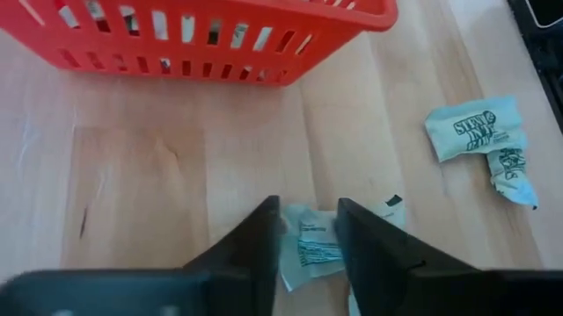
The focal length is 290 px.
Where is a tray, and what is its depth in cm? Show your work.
Position in the image: (202, 35)
Endpoints: (22, 43), (345, 43)
Size in the image = 345 - 22 = 323 px
Physical size: about 9.1 cm
Depth = focal length * physical size / size in the image = 290 * 9.1 / 323 = 8.2 cm
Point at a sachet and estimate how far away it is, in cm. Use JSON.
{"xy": [303, 230], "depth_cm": 10.0}
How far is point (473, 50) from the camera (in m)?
0.187
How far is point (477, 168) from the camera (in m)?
0.153
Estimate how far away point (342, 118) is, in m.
0.133
